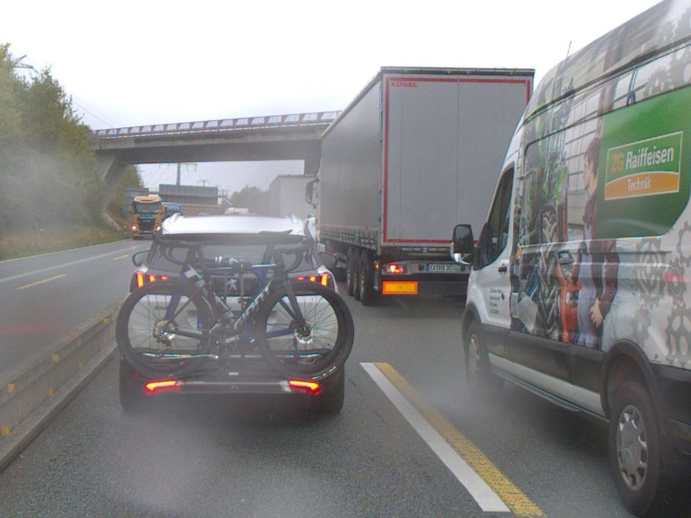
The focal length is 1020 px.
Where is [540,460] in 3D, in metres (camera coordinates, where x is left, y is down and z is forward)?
(-1.27, 1.26, 6.84)

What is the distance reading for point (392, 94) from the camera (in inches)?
654

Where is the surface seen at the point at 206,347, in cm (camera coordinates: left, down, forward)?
(96, 58, 697)

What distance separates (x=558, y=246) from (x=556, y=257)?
0.44 ft

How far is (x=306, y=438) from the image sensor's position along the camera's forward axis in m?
6.90

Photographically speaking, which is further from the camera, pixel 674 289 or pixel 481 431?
pixel 481 431

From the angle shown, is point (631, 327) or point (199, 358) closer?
point (631, 327)

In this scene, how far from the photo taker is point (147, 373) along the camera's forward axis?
6872 millimetres

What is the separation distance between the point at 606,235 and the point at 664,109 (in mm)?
983

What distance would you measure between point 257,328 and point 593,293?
87.1 inches

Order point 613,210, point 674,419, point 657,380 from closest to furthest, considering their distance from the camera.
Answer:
1. point 674,419
2. point 657,380
3. point 613,210

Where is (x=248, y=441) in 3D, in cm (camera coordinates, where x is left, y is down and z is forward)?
(65, 117, 684)

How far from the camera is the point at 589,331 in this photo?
6.44m

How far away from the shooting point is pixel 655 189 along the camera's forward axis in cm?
548

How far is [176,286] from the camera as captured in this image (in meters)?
6.91

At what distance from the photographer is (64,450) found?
21.8 feet

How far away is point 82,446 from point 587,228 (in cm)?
376

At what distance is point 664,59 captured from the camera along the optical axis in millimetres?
5494

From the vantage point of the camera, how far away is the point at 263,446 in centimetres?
689

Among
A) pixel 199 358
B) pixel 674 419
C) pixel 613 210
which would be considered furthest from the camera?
pixel 199 358

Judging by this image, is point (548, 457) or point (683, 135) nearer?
point (683, 135)

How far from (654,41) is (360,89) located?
36.3 ft

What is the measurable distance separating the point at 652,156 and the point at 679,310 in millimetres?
844
